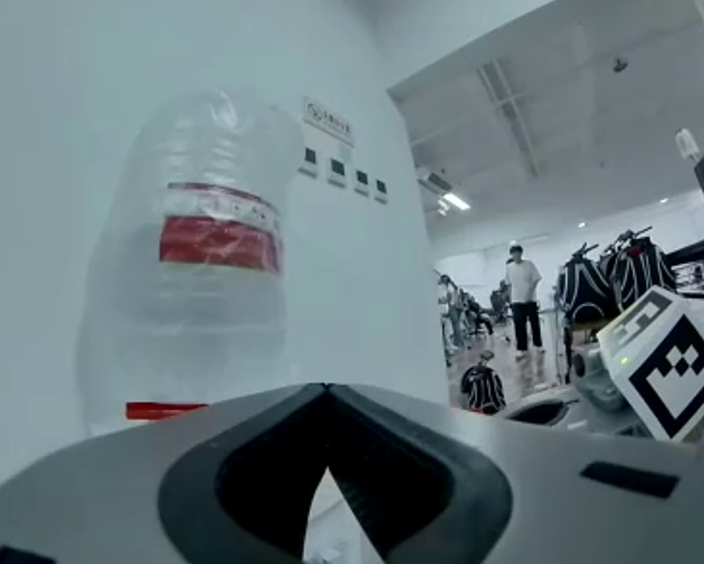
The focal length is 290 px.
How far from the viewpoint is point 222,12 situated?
0.577 meters

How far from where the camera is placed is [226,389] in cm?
36.4

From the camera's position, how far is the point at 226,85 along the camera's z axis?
0.599 meters

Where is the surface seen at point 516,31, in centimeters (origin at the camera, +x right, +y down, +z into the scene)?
(94.4, -133.6, 113.3)

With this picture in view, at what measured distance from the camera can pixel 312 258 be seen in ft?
2.598

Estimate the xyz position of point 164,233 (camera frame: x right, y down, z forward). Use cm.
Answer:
(-22.8, -5.4, 30.8)

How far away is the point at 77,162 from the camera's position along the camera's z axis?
0.359m

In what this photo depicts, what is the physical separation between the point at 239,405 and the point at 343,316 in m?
0.790

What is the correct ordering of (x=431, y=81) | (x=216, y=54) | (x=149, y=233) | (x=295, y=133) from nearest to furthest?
(x=149, y=233), (x=295, y=133), (x=216, y=54), (x=431, y=81)

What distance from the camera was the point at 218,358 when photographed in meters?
0.355

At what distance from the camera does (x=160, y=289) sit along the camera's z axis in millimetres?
328

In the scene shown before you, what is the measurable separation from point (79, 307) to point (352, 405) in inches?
20.40

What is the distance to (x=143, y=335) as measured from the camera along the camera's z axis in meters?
0.332

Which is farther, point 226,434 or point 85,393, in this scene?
point 85,393

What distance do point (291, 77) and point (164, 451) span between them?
1017 millimetres

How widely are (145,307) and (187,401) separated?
0.136m

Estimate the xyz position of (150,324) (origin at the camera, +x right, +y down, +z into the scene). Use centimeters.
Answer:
(-26.0, 6.2, 33.1)

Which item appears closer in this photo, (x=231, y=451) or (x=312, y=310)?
(x=231, y=451)

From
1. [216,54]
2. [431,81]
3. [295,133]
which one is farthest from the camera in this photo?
[431,81]

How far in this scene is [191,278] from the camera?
32.7 cm

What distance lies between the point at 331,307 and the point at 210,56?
769 millimetres

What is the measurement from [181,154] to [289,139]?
180 millimetres
